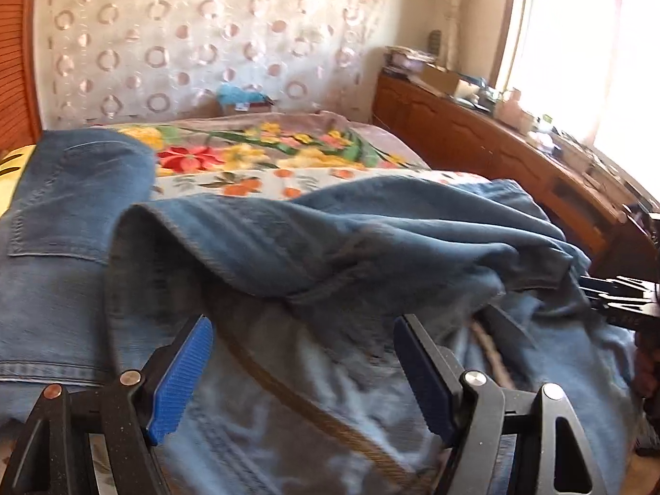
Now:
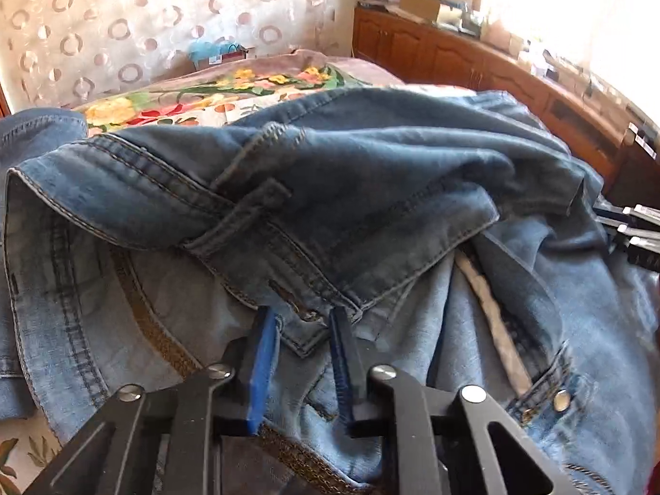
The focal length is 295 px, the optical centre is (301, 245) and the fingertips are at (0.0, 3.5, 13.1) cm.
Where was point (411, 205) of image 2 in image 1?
[448, 283]
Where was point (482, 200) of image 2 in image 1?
[493, 280]
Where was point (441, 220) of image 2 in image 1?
[466, 294]
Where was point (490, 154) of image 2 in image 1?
[503, 245]
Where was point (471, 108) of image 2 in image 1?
[489, 201]
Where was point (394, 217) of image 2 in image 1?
[436, 291]
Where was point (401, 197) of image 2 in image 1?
[443, 277]
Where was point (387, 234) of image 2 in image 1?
[429, 303]
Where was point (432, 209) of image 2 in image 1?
[460, 286]
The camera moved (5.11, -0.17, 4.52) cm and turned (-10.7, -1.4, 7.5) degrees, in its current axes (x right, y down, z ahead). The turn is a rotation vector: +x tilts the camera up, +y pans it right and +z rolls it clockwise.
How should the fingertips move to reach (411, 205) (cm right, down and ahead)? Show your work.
Same point in image 1: (448, 283)
Lens distortion: too large to triangulate
Estimated depth: about 14.1 cm
Right of the camera: about 5.6 cm
Down from the camera: about -2.0 cm
From the fingertips = (right, down, depth) - fingertips = (5.6, -2.0, 14.1) - (0.0, 3.5, 13.1) = (5.6, -5.5, 1.0) cm
Is that point where the fingertips would close? no
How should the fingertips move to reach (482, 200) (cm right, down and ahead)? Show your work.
Same point in image 1: (493, 280)
Lens distortion: too large to triangulate
Estimated depth: about 14.5 cm
Right of the camera: about 10.4 cm
Down from the camera: about -2.6 cm
From the fingertips = (right, down, depth) - fingertips = (10.4, -2.6, 14.5) - (0.0, 3.5, 13.1) = (10.4, -6.1, 1.4) cm
Is that point where the fingertips would close? no
